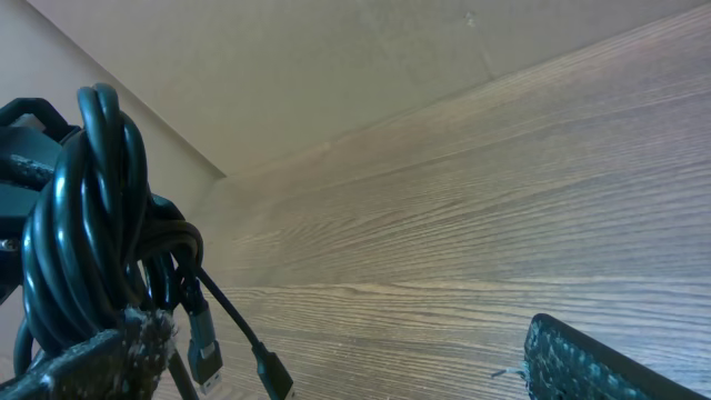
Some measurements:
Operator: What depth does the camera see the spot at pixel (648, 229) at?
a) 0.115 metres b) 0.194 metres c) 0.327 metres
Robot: c
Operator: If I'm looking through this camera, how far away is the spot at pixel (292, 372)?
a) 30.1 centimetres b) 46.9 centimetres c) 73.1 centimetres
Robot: b
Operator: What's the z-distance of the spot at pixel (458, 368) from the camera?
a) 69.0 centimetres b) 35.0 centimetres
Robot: b
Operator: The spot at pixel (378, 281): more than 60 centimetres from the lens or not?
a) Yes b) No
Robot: b
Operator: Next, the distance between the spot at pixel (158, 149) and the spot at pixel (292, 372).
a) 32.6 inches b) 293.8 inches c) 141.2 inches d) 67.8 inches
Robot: a
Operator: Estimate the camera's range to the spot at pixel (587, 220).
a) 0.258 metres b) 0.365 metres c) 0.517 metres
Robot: b
